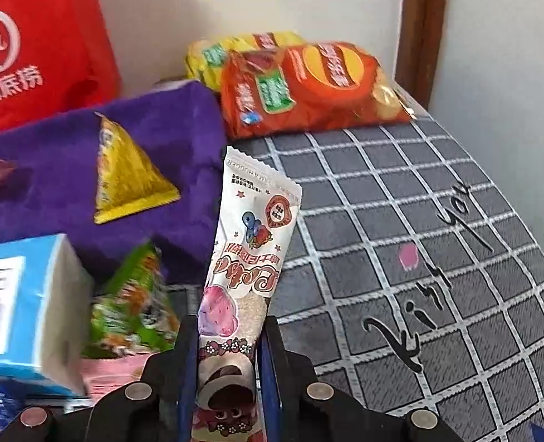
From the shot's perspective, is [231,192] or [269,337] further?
[231,192]

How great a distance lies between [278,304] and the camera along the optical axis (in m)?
0.21

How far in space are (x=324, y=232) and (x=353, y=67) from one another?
0.19 metres

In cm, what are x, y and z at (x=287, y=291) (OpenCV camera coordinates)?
(1.0, 4.5, 21.5)

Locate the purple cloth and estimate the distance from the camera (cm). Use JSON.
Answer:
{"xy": [43, 171], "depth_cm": 30.4}

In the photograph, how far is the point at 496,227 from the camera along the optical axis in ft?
0.83

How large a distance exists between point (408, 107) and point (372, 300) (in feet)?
0.77

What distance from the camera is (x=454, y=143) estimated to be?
33.2cm

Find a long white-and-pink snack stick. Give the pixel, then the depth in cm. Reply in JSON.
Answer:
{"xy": [250, 237], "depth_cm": 11.9}

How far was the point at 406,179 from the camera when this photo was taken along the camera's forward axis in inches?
11.49

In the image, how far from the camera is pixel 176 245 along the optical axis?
0.20 m

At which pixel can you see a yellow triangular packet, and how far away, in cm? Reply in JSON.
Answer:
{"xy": [127, 176], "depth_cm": 24.8}

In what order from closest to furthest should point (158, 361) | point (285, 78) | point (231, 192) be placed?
point (158, 361)
point (231, 192)
point (285, 78)

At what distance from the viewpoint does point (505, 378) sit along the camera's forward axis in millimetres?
165

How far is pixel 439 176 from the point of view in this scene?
0.967 ft

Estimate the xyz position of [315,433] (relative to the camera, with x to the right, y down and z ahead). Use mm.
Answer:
(11, 48, 68)

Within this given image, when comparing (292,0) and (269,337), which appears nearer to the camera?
(269,337)

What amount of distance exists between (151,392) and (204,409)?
1.09 inches

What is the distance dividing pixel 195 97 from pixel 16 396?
0.30 metres

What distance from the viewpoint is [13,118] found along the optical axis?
0.32 meters
